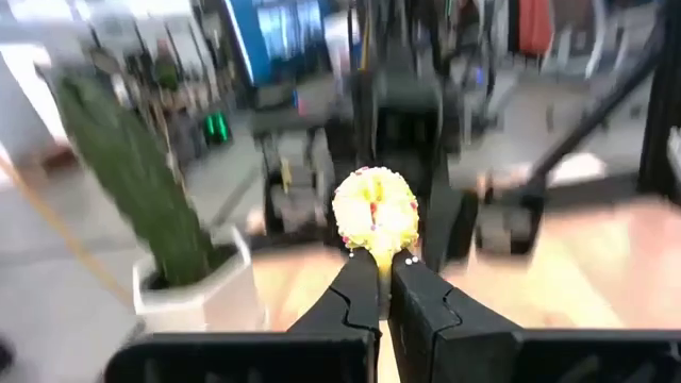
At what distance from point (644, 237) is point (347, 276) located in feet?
1.888

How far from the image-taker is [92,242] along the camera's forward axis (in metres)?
2.969

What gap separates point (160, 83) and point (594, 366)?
16.848 ft

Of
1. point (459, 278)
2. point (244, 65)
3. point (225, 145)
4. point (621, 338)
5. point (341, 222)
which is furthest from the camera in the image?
point (225, 145)

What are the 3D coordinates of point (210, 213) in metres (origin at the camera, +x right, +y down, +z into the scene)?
(-1.173, 0.161, 3.028)

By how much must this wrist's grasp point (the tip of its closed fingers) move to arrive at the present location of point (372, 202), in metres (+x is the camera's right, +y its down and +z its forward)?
(-0.001, -0.017, 0.002)

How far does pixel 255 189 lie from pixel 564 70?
2.910 m

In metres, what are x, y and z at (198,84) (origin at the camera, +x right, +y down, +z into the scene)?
(-1.966, -1.496, 4.649)

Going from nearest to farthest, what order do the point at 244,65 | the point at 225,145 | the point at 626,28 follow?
the point at 244,65 → the point at 626,28 → the point at 225,145

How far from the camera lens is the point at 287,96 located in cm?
111.1

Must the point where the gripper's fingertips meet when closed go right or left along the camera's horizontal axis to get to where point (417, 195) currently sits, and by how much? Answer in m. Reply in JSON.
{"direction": "right", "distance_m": 0.040}

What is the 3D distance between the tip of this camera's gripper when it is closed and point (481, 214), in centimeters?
14.9

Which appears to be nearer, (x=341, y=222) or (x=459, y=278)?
(x=341, y=222)

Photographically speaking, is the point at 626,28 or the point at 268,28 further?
the point at 626,28

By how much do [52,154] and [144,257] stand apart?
3.812 meters

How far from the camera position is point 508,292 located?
44.4 cm

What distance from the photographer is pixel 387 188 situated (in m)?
0.114

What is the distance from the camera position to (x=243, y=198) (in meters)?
3.172

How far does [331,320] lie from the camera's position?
2.41 inches

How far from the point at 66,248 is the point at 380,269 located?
12.450 ft

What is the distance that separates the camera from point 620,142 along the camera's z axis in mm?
2420

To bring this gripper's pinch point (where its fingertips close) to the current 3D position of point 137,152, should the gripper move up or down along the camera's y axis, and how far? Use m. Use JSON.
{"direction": "up", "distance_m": 0.060}

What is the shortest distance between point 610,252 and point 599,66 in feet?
9.949

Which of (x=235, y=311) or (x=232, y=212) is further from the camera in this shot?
(x=232, y=212)

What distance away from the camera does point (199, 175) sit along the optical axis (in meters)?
4.068

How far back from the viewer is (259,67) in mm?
1028

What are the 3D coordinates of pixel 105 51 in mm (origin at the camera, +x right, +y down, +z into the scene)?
(-2965, -1789, 4255)
